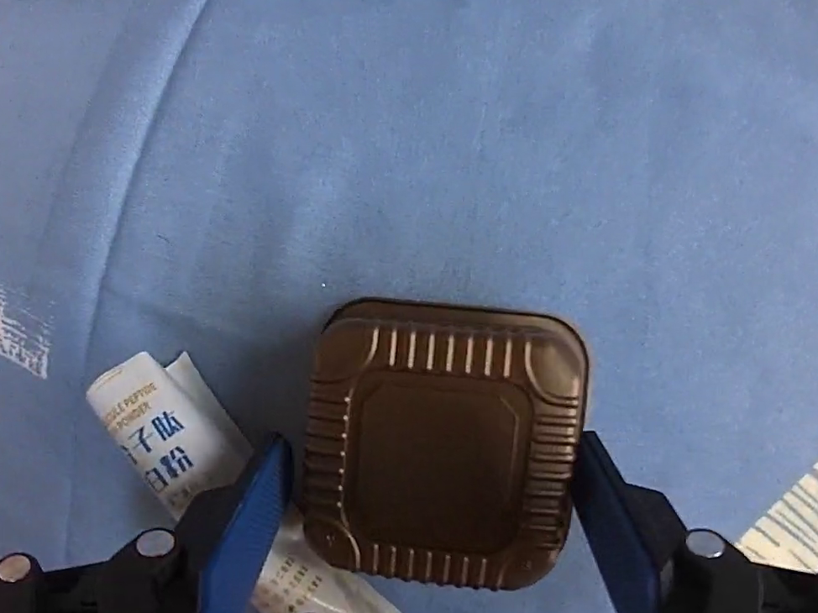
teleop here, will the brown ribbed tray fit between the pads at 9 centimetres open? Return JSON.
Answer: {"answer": true}
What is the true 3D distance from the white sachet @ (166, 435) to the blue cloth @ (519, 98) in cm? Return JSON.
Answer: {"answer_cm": 12.3}
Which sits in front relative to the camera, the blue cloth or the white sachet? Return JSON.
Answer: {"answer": "white sachet"}
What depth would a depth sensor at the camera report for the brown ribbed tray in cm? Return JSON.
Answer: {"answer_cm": 10.0}
